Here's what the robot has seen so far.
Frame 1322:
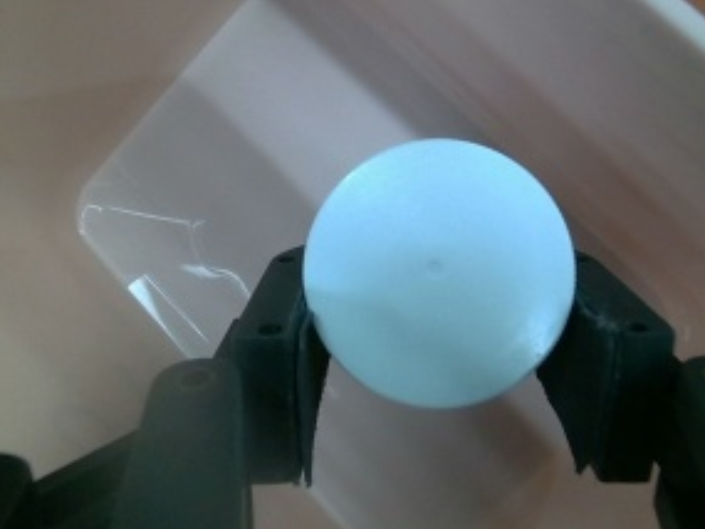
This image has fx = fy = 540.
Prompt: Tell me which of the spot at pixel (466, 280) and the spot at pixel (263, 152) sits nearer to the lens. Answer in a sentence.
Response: The spot at pixel (466, 280) is in front.

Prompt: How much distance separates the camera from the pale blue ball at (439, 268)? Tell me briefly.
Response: 8.1cm or so.

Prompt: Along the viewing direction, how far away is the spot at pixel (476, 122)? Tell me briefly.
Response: Somewhere near 19.1cm.

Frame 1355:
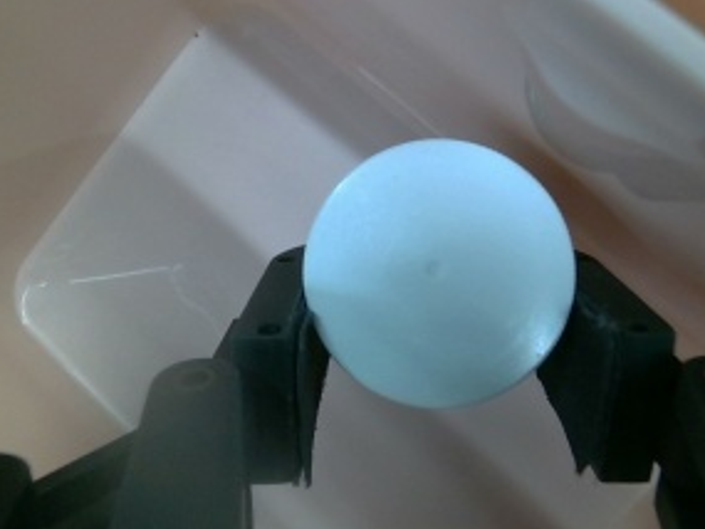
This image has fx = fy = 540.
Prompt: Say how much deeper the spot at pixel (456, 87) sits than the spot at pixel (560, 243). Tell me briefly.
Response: About 8.6cm.

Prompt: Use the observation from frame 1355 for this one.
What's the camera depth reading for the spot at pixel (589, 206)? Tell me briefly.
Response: 15.7cm or so.

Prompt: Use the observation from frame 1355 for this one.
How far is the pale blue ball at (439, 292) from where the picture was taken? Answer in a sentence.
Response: It's roughly 8.1cm from the lens.

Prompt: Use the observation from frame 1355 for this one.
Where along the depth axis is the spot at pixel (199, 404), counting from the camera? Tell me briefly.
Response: Approximately 6.6cm.

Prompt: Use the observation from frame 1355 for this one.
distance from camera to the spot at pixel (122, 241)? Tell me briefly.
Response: Approximately 19.0cm.

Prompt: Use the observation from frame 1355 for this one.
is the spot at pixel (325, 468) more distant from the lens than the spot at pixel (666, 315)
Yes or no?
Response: Yes

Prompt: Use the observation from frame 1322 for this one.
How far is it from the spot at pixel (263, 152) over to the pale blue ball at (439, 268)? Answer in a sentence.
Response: I'd say 14.4cm.

